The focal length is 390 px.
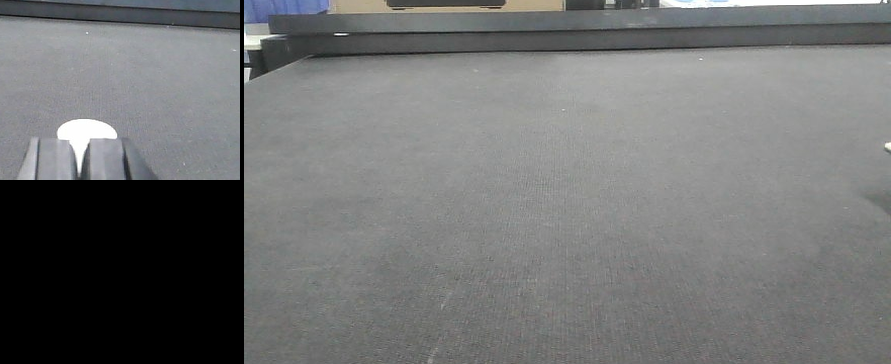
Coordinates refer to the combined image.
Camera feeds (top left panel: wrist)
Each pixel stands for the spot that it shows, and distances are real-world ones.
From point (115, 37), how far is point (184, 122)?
14.18 inches

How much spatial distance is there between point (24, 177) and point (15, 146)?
1.066ft

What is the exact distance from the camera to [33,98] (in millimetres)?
516

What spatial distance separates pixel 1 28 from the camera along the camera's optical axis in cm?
80.9

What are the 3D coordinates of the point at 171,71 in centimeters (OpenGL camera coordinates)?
(8.4, 3.1, -65.1)

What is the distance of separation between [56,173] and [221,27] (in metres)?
0.95

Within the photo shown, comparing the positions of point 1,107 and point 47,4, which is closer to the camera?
point 1,107

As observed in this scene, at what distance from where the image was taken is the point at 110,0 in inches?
35.67

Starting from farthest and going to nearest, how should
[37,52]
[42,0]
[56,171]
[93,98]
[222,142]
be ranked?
[42,0], [37,52], [93,98], [222,142], [56,171]

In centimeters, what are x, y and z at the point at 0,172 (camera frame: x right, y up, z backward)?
(-11.3, -7.8, -36.5)

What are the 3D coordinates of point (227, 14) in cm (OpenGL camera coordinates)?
(26.1, 18.7, -97.7)

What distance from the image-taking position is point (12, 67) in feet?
2.01

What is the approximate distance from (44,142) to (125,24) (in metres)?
0.82

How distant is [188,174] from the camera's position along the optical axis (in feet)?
1.30

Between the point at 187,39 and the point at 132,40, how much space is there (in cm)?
12.0

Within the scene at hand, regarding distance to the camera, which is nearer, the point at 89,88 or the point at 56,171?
the point at 56,171

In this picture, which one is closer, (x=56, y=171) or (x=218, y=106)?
(x=56, y=171)

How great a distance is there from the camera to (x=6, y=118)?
46.0 cm

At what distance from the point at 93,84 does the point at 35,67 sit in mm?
112

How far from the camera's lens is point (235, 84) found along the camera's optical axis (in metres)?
0.62

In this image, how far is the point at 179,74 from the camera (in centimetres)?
64.3

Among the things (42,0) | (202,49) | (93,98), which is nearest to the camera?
(93,98)

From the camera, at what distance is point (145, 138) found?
1.486 ft
